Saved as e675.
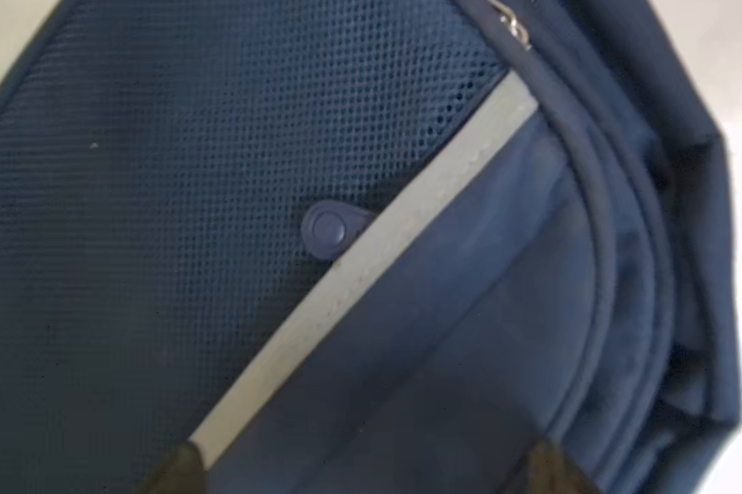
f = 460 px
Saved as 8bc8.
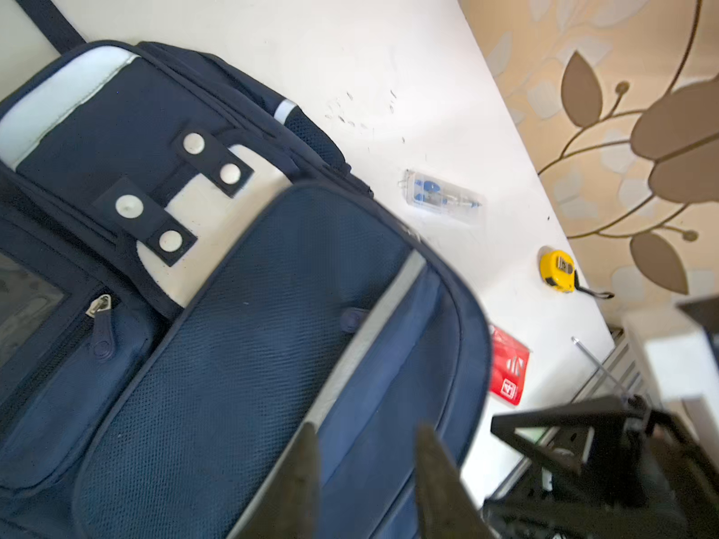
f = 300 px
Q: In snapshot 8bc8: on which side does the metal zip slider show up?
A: Left.
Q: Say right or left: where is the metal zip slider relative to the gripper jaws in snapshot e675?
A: Right.
